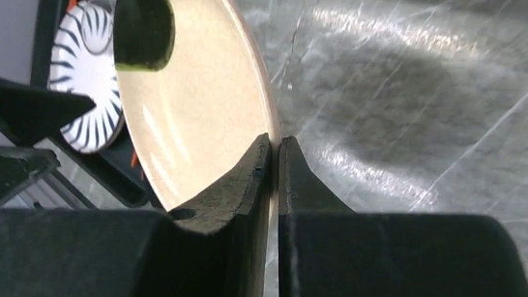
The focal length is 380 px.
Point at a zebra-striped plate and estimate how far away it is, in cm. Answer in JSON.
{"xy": [81, 60], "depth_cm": 52.9}
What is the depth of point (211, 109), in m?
0.196
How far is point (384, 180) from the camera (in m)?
0.283
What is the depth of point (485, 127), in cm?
24.4
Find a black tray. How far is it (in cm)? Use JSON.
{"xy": [109, 166], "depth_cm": 49.1}
